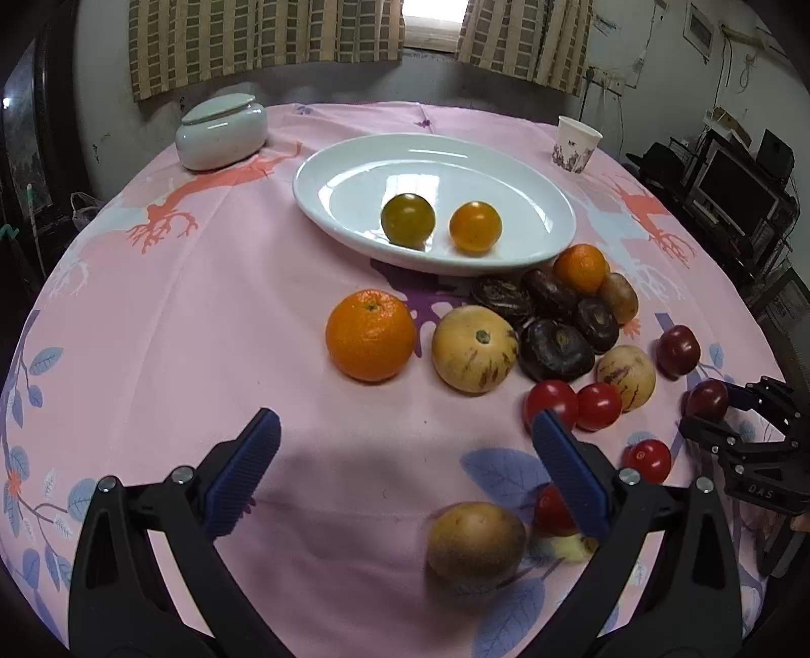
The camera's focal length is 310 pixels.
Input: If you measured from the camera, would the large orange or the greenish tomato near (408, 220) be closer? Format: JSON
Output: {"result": "large orange"}
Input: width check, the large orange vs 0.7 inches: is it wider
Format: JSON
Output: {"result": true}
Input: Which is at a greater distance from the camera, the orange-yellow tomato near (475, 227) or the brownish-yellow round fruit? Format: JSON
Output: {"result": "orange-yellow tomato"}
